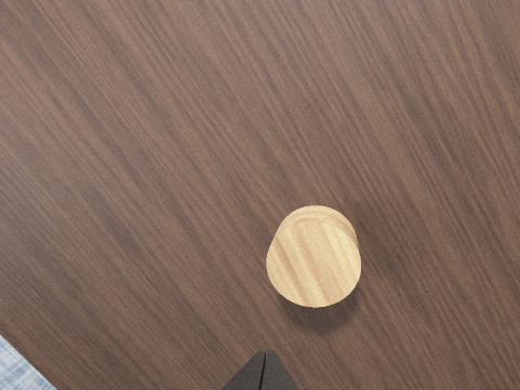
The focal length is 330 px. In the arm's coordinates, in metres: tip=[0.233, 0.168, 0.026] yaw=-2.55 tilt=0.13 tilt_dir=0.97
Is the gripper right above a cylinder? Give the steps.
Cylinder: pixel (315, 257)
Where the gripper would land: (291, 272)
Error right in the image ≈ 0.013 m
Error up in the image ≈ 0.020 m
Image right, in the arm's axes = (cos(yaw), sin(yaw)) = (cos(-2.55), sin(-2.55)) = (-0.830, -0.558)
Image up, in the arm's axes = (-sin(yaw), cos(yaw)) = (0.558, -0.830)
Move = error right · image right + error up · image up = 0.013 · (-0.830, -0.558) + 0.020 · (0.558, -0.830) = (0.000, -0.024) m
New position = tip + move = (0.233, 0.168) + (0.000, -0.024) = (0.233, 0.144) m
Distance to move = √(0.000² + (-0.024)²) = 0.024 m
Lined up (within 0.02 m)? 0.024 ≥ 0.02, so no
